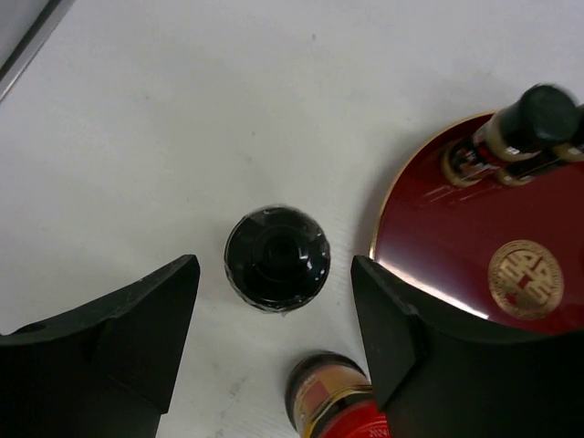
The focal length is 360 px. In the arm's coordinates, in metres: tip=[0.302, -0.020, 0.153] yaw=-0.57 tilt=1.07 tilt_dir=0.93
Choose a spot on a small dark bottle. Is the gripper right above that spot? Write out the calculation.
Small dark bottle: pixel (542, 120)
Going straight down, the gripper lands at: (269, 267)
Gap right in the image ≈ 0.171 m
Gap up in the image ≈ 0.093 m
Image right, in the arm's axes = (cos(yaw), sin(yaw)) = (cos(-0.57), sin(-0.57)) = (0.842, -0.540)
Image up, in the arm's axes = (-sin(yaw), cos(yaw)) = (0.540, 0.842)
Move = gap right · image right + gap up · image up = 0.171 · (0.842, -0.540) + 0.093 · (0.540, 0.842) = (0.194, -0.014) m
Goal = tip + move = (0.302, -0.020) + (0.194, -0.014) = (0.496, -0.034) m
Distance to move = √(0.194² + (-0.014)²) = 0.195 m
Lined up (within 0.02 m)? 0.195 ≥ 0.02, so no
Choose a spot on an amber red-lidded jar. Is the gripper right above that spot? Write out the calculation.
Amber red-lidded jar: pixel (329, 392)
Going straight down, the gripper lands at: (269, 267)
Gap right in the image ≈ 0.036 m
Gap up in the image ≈ -0.067 m
Image right, in the arm's axes = (cos(yaw), sin(yaw)) = (cos(-0.57), sin(-0.57)) = (0.842, -0.540)
Image up, in the arm's axes = (-sin(yaw), cos(yaw)) = (0.540, 0.842)
Move = gap right · image right + gap up · image up = 0.036 · (0.842, -0.540) + (-0.067) · (0.540, 0.842) = (-0.006, -0.076) m
Goal = tip + move = (0.302, -0.020) + (-0.006, -0.076) = (0.296, -0.096) m
Distance to move = √((-0.006)² + (-0.076)²) = 0.076 m
Lined up (within 0.02 m)? 0.076 ≥ 0.02, so no
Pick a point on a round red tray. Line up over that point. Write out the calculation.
Round red tray: pixel (495, 250)
Going straight down, the gripper lands at: (269, 267)
Gap right in the image ≈ 0.211 m
Gap up in the image ≈ 0.025 m
Image right, in the arm's axes = (cos(yaw), sin(yaw)) = (cos(-0.57), sin(-0.57)) = (0.842, -0.540)
Image up, in the arm's axes = (-sin(yaw), cos(yaw)) = (0.540, 0.842)
Move = gap right · image right + gap up · image up = 0.211 · (0.842, -0.540) + 0.025 · (0.540, 0.842) = (0.191, -0.093) m
Goal = tip + move = (0.302, -0.020) + (0.191, -0.093) = (0.493, -0.113) m
Distance to move = √(0.191² + (-0.093)²) = 0.212 m
Already lined up (within 0.02 m)? 0.212 ≥ 0.02, so no
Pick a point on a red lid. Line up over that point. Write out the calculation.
Red lid: pixel (361, 420)
Going straight down, the gripper lands at: (269, 267)
Gap right in the image ≈ 0.040 m
Gap up in the image ≈ -0.068 m
Image right, in the arm's axes = (cos(yaw), sin(yaw)) = (cos(-0.57), sin(-0.57)) = (0.842, -0.540)
Image up, in the arm's axes = (-sin(yaw), cos(yaw)) = (0.540, 0.842)
Move = gap right · image right + gap up · image up = 0.040 · (0.842, -0.540) + (-0.068) · (0.540, 0.842) = (-0.003, -0.079) m
Goal = tip + move = (0.302, -0.020) + (-0.003, -0.079) = (0.299, -0.099) m
Distance to move = √((-0.003)² + (-0.079)²) = 0.079 m
Already lined up (within 0.02 m)? 0.079 ≥ 0.02, so no
